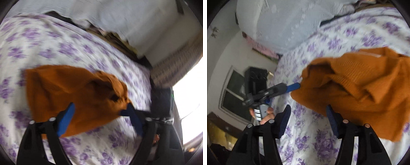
What depth does the camera see point (268, 52) at?
About 135.2 cm.

From this vantage point, how far off is point (320, 128)?
About 14.5 cm.

depth of point (331, 35)
About 26.7 cm.

